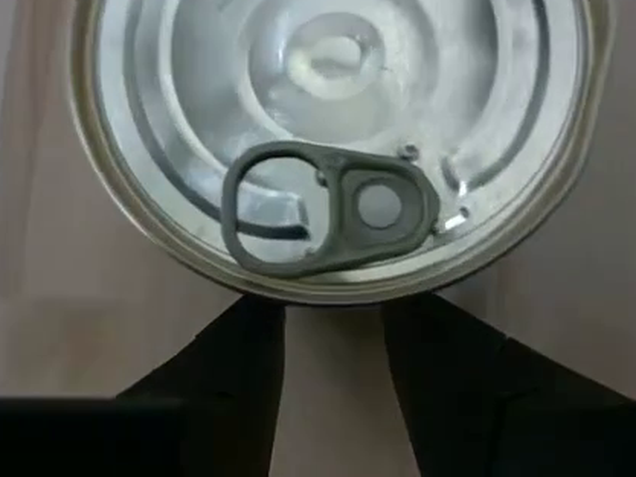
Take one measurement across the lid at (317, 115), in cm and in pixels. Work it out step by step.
Actual span ≈ 8.6 cm
Opposite edges: (78, 115), (592, 115)
Apparent span = 592 − 78 = 514 px
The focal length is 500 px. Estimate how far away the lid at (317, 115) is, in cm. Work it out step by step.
Depth = focal length × actual span ÷ apparent span = 500 × 8.6 ÷ 514 = 8.4 cm
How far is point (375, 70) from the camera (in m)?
0.092
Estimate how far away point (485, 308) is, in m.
0.112
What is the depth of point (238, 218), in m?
0.085
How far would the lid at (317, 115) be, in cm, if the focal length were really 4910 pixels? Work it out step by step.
Depth = focal length × actual span ÷ apparent span = 4910 × 8.6 ÷ 514 = 82.2 cm
